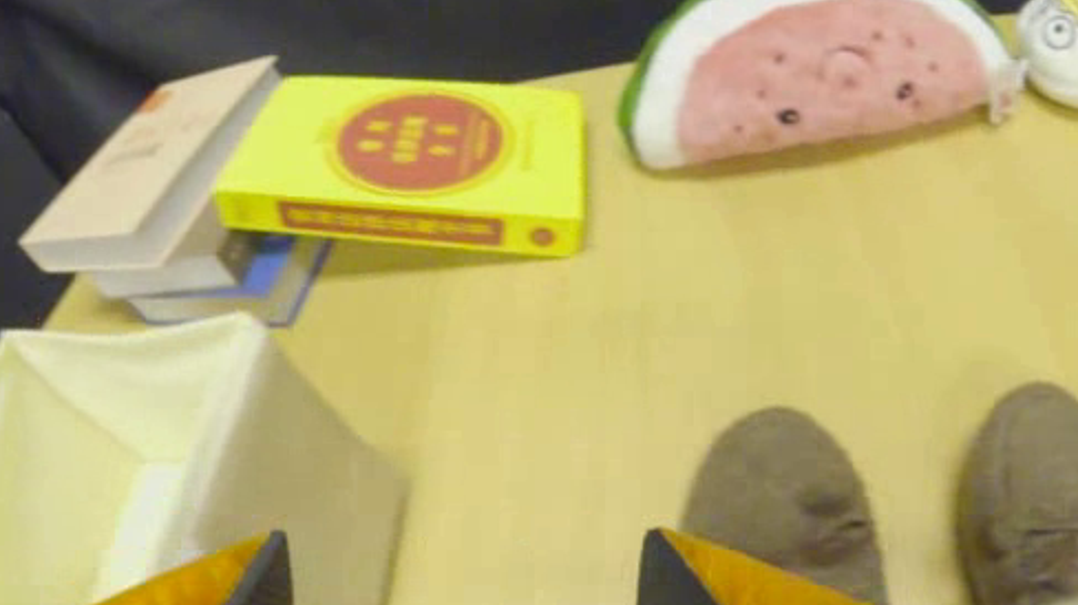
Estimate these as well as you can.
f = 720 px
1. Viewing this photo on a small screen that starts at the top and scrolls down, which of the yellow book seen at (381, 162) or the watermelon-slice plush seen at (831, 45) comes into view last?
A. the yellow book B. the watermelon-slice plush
A
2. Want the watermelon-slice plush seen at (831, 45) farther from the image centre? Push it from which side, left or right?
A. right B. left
B
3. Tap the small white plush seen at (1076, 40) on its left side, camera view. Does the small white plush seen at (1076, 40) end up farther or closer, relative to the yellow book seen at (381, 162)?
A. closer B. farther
B
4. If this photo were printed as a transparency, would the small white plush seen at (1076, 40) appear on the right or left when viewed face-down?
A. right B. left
B
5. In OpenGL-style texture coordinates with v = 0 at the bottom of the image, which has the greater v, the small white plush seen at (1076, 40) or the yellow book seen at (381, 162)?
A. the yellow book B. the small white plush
B
